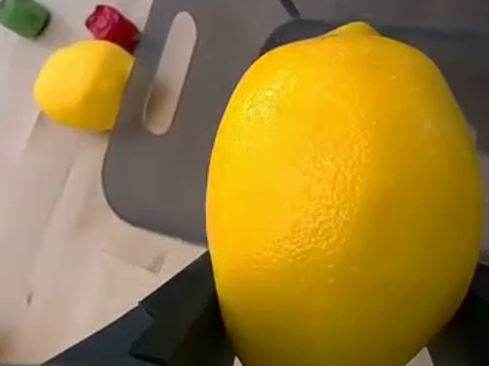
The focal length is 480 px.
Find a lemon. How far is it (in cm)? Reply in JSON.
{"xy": [344, 206], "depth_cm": 6.8}
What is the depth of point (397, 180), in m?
0.068
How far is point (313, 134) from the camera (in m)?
0.070
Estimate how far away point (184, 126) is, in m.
0.286
